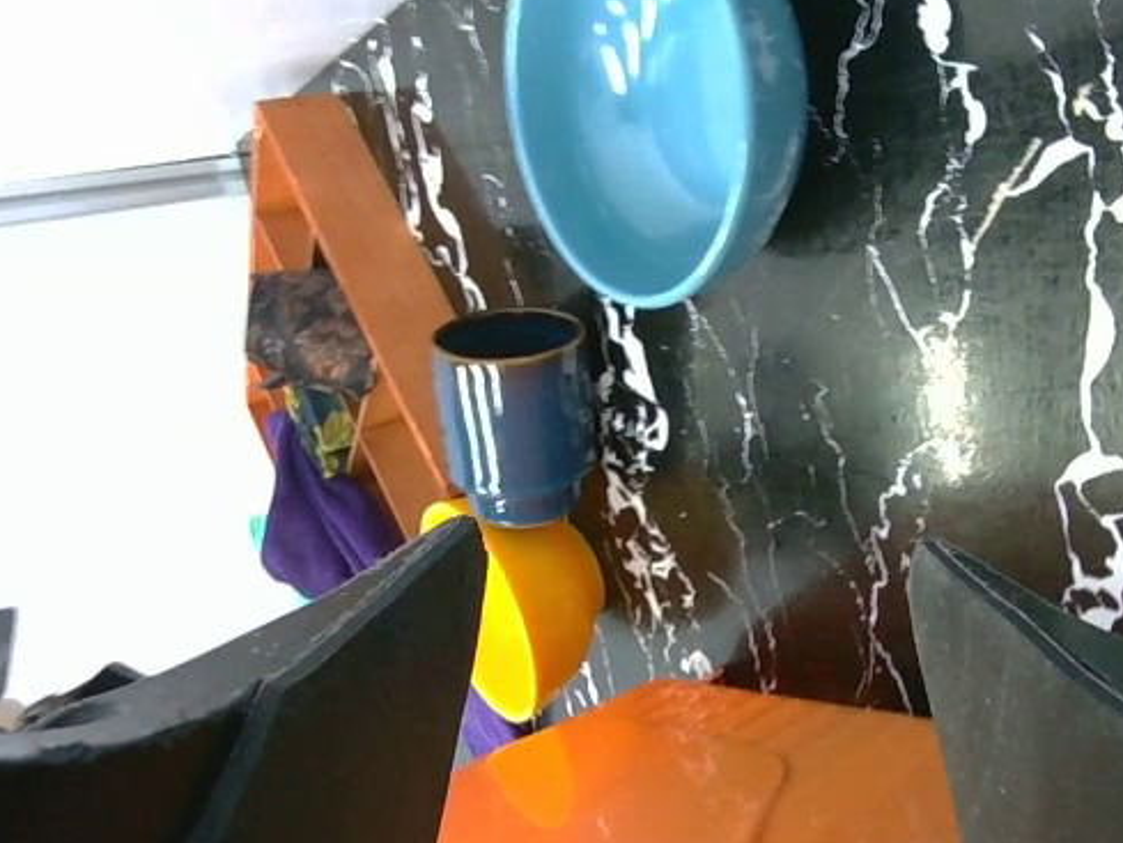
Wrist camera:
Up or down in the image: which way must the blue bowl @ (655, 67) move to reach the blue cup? down
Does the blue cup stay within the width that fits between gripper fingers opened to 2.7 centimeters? No
